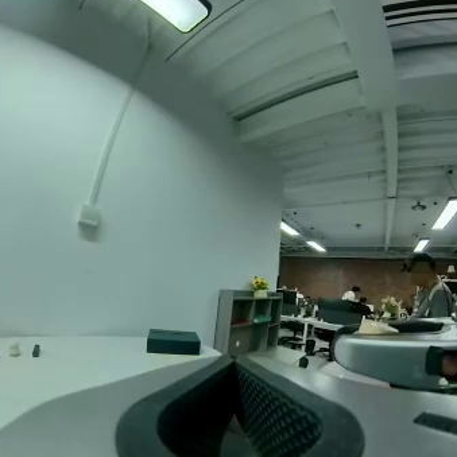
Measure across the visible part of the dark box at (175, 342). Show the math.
Real size: about 23.6 cm
Opposite edges: (147, 341), (200, 343)
Apparent size = sqrt((200 - 147)^2 + (343 - 341)^2) = 53 px
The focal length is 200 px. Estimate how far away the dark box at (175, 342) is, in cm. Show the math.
Depth = focal length * real size / apparent size = 200 * 23.6 / 53 = 89.1 cm
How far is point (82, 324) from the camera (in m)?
0.839
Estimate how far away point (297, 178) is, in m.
2.638
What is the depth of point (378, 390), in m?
0.062
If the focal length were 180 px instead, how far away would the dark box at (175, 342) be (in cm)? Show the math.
Depth = focal length * real size / apparent size = 180 * 23.6 / 53 = 80.2 cm
